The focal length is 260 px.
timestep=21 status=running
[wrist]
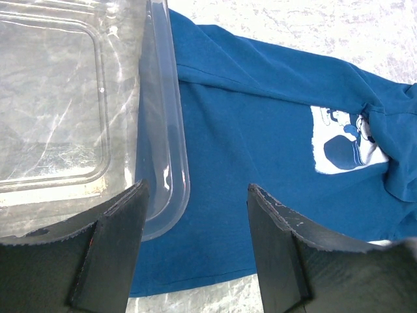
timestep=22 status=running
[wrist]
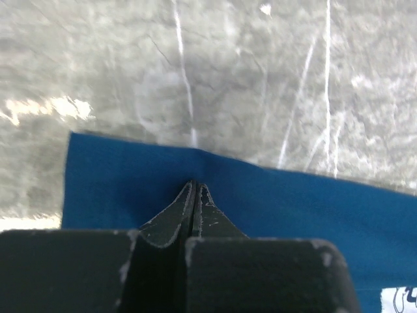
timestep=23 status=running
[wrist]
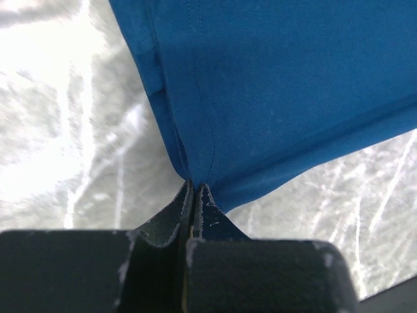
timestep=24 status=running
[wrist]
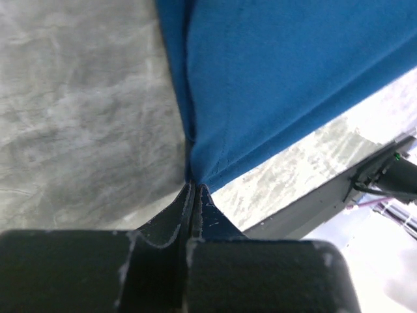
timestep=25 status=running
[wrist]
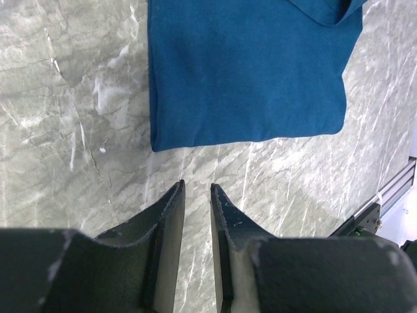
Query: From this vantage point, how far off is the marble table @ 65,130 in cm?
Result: 15.5
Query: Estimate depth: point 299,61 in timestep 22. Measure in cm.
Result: 16.2
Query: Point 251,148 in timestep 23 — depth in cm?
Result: 17.8
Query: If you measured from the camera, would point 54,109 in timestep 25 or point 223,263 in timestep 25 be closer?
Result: point 223,263 in timestep 25
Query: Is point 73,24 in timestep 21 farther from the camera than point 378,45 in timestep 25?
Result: No.
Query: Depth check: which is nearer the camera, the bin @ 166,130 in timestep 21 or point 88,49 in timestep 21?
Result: bin @ 166,130 in timestep 21
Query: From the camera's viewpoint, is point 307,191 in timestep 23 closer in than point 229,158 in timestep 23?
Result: No.
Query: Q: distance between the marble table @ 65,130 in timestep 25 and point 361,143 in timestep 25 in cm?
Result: 40.6
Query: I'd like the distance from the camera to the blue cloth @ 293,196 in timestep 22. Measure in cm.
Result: 17.9
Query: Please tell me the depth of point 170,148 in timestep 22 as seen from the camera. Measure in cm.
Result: 14.6
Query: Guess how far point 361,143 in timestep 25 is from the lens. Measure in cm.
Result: 39.5
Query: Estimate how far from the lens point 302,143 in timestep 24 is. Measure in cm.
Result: 21.9
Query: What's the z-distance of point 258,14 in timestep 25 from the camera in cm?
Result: 19.7
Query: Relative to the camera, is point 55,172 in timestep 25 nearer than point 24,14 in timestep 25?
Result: No.
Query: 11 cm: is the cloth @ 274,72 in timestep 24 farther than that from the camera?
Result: Yes.
